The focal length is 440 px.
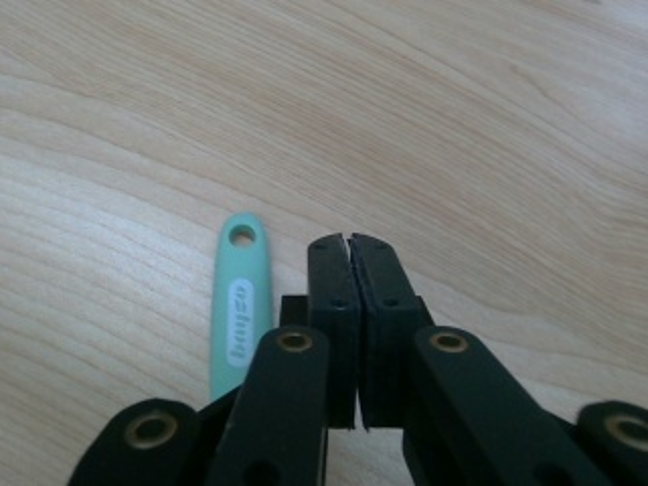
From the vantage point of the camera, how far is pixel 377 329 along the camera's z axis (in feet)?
0.26

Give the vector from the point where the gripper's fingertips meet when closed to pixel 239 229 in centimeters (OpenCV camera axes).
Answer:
(-3.2, -1.1, 2.6)

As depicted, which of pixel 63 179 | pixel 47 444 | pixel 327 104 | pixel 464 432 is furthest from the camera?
pixel 327 104

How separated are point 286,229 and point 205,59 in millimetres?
75

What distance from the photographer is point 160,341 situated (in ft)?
0.42

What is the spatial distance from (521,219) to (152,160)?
128mm

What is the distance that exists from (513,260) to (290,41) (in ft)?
0.38

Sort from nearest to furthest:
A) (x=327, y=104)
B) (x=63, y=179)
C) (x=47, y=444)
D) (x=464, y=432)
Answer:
(x=464, y=432), (x=47, y=444), (x=63, y=179), (x=327, y=104)

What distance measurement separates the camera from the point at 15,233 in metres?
0.13

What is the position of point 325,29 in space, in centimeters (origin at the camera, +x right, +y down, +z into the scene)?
(0.0, -8.5, 17.5)

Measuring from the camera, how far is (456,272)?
0.14m

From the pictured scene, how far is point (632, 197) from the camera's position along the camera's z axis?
0.16 m

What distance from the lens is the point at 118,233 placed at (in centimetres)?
13.7

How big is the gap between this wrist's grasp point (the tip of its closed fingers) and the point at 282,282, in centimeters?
3.1

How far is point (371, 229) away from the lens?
147 millimetres

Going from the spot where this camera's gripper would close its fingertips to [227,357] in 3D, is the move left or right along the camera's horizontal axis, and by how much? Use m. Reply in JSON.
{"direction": "left", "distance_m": 0.031}

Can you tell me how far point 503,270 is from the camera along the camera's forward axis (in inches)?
5.77

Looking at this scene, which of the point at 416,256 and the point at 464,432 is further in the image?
the point at 416,256

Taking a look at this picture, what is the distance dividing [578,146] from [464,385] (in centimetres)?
14.2

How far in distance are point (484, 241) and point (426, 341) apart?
0.09 m

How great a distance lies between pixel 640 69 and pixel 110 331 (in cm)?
22.5

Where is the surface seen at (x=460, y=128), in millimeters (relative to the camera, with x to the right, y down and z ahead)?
(51, -42, 165)

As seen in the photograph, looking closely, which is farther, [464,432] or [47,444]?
[47,444]

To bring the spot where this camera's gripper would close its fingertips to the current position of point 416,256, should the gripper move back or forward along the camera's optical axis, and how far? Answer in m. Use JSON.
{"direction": "forward", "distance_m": 0.032}

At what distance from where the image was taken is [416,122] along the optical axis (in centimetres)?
16.4

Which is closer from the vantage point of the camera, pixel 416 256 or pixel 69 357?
pixel 69 357

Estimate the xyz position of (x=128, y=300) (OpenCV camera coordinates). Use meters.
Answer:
(-0.059, 0.017, 0.130)
